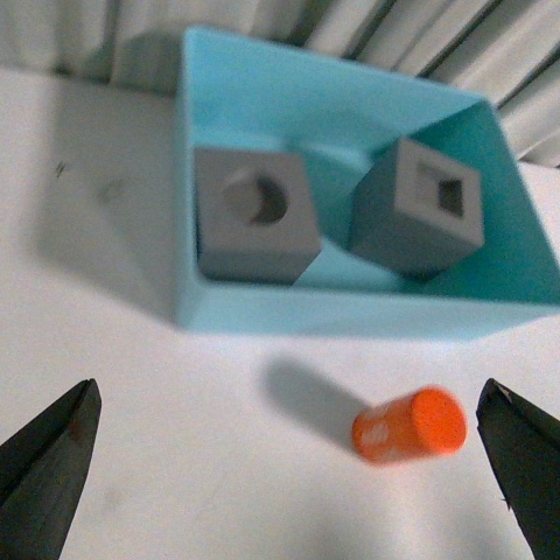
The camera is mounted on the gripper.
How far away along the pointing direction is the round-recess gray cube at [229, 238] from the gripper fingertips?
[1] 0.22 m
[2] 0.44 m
[1]
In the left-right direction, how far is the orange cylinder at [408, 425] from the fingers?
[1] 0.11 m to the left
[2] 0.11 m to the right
[2]
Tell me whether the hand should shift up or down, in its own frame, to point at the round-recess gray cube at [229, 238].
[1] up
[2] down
[2]
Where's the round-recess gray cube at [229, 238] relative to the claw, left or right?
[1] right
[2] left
[2]
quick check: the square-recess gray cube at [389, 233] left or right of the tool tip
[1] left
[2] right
[2]
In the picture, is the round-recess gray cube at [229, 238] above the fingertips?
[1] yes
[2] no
[1]
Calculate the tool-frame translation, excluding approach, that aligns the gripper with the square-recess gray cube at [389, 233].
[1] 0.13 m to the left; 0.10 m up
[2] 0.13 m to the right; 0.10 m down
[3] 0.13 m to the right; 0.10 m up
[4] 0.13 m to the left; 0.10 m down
[2]
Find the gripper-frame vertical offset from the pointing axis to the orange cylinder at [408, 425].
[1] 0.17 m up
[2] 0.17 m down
[2]
